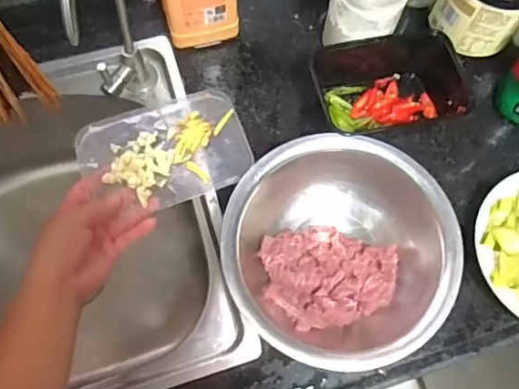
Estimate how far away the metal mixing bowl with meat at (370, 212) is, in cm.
52.4
